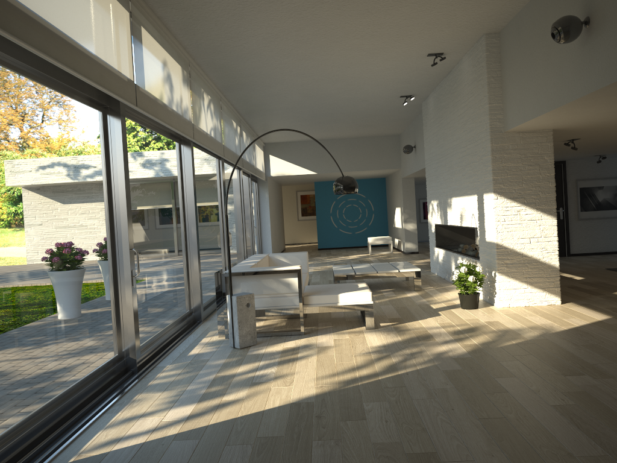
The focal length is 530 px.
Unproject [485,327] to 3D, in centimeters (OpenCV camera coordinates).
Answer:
(167, 97, 506)

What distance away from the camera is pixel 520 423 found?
9.25 ft

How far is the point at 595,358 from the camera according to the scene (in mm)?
3886

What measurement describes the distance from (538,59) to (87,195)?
4073 mm

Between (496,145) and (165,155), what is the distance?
360cm

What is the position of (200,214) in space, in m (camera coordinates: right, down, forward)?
(-1.32, -0.13, 6.52)

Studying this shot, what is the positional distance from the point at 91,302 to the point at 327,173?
10.4 meters

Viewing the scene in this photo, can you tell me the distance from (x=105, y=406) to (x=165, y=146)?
9.37ft

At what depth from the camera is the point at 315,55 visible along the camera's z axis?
20.9 feet

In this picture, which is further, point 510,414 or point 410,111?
point 410,111

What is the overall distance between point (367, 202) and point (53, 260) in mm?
14257

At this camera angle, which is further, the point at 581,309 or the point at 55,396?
the point at 581,309

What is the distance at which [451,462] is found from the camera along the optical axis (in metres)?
2.43

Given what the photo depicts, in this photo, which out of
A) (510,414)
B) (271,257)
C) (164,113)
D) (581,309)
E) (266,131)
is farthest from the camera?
(266,131)

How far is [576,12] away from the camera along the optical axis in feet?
13.6

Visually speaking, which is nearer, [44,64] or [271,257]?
[44,64]

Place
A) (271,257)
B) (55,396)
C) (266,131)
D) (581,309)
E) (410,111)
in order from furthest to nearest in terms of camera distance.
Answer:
(266,131) > (410,111) > (271,257) > (581,309) > (55,396)

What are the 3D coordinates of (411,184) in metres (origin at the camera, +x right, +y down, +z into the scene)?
(2.62, -1.02, 13.64)

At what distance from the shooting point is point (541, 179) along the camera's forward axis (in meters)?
5.93

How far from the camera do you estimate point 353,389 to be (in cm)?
351

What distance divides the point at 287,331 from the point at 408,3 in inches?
129

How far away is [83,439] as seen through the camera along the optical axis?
9.68 ft

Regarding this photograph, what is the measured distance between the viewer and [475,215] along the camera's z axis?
6.66m
